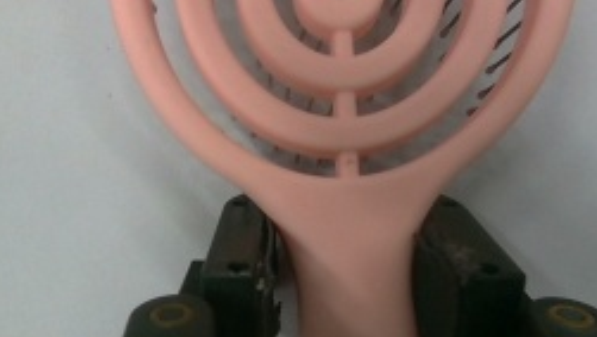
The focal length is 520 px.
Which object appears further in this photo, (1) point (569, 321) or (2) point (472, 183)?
(2) point (472, 183)

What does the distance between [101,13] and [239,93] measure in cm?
5.7

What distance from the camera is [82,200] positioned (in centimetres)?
11.0

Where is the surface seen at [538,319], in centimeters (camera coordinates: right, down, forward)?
(3.1, 1.9, 6.5)

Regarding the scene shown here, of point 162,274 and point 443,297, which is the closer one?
point 443,297

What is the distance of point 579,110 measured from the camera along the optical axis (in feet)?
0.37

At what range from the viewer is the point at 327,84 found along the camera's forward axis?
0.256 ft

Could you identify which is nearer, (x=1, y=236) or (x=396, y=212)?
(x=396, y=212)

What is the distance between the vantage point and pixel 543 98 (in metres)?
0.11

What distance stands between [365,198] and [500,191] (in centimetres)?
4.5

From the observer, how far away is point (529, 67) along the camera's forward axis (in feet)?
0.25

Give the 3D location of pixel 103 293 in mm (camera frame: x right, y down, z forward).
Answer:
(-41, 26, 107)

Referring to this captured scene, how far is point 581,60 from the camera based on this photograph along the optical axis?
11.4cm

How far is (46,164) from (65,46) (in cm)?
2.7

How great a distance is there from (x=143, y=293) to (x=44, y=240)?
0.080ft

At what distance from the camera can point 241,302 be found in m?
0.07

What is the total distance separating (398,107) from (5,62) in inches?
3.48

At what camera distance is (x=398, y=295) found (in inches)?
3.09

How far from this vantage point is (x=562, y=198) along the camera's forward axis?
0.360 feet

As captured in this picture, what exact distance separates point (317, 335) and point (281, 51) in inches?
1.71

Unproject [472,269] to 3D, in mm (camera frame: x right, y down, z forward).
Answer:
(23, 14, 70)
